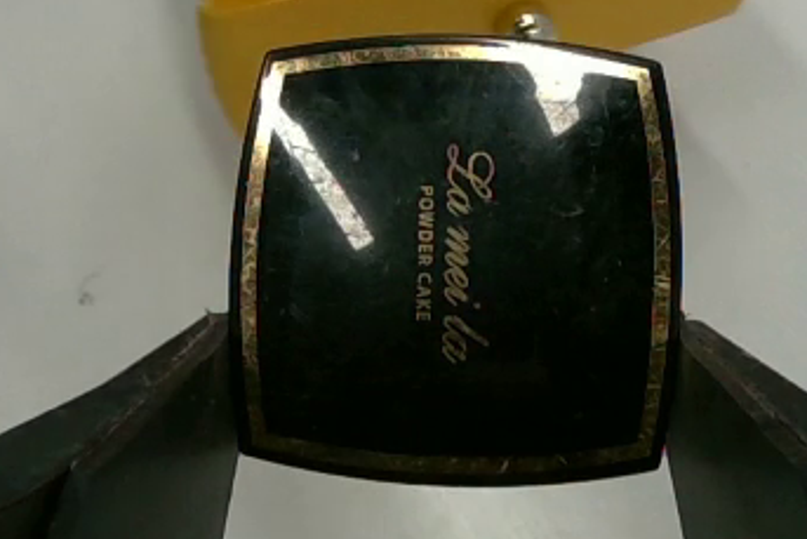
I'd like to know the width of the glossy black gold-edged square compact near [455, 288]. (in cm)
About 6.4 cm across.

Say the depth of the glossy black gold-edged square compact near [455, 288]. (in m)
About 0.132 m from the camera.

